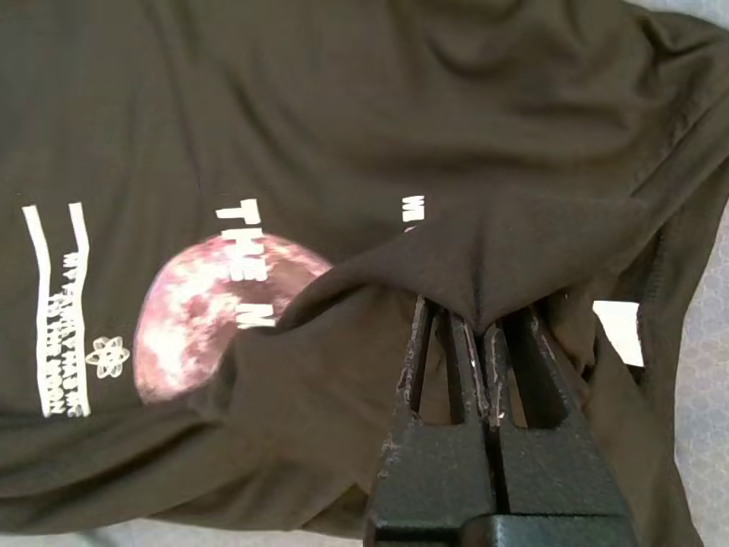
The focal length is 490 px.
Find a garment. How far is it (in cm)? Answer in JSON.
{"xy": [202, 150], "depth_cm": 22.5}
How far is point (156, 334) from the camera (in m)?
0.257
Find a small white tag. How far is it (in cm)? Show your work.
Position in the image: (617, 312)
Edge pixels: (615, 301), (620, 358)
Apparent span = √((620 − 615)² + (358 − 301)²) = 57 px
Actual span ≈ 2.2 cm
Distance = focal length × actual span ÷ apparent span = 490 × 2.2 ÷ 57 = 18.9 cm
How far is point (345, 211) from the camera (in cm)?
20.4
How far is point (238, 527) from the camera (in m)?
0.237
